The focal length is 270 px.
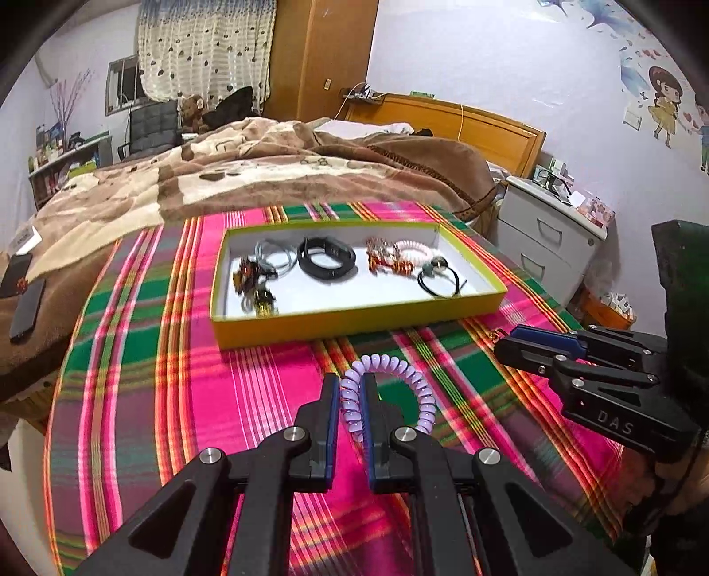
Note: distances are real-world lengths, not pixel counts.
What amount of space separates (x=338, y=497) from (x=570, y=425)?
213 mm

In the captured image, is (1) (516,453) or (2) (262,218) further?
(2) (262,218)

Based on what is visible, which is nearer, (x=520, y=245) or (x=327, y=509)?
(x=327, y=509)

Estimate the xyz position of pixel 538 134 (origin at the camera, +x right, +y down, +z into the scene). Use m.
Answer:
(0.863, -0.810, 0.833)

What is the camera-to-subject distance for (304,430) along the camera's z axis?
0.075m

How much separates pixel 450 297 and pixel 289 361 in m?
0.147

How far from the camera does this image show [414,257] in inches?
12.47

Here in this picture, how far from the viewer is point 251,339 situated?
0.196 m

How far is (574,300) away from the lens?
82.5 centimetres

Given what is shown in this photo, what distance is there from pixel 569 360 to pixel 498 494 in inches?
4.30

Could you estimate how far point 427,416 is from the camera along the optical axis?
125mm

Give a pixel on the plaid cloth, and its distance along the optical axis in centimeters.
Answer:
(146,399), 14.9 centimeters

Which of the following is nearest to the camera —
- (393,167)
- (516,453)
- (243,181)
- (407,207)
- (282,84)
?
(516,453)

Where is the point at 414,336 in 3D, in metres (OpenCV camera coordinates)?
(0.056, 0.023, 0.235)

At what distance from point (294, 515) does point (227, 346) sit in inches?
5.15

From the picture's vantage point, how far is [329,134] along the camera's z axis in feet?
4.185

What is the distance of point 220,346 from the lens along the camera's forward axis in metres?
0.191

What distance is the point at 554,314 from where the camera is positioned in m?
0.295
